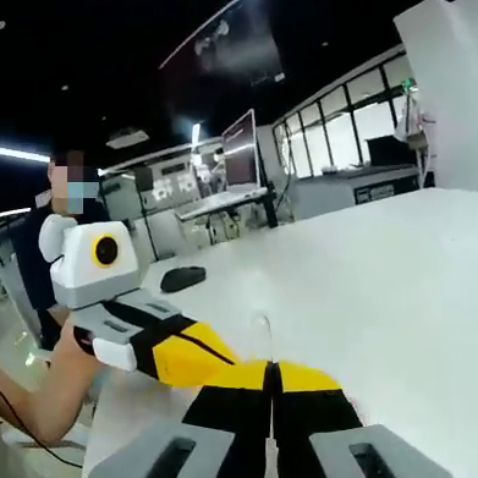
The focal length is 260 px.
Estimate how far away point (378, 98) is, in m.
3.597
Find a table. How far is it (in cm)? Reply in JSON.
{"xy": [471, 292], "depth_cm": 25.2}
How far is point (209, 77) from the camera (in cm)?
74.2
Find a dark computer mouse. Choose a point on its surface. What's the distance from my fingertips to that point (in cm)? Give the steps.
Where the fingertips would meet: at (286, 347), depth ≈ 12.8 cm
Dark computer mouse: at (181, 278), depth ≈ 50.2 cm
Ahead = object depth − fingertip depth = 50.2 − 12.8 = 37.4 cm
Right of the fingertips ≈ -18.1 cm
Down from the fingertips ≈ 1.7 cm
Distance = √(ahead² + right² + down²) = √(37.4² + (-18.1)² + 1.7²) = 41.6 cm
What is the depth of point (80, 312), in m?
0.159
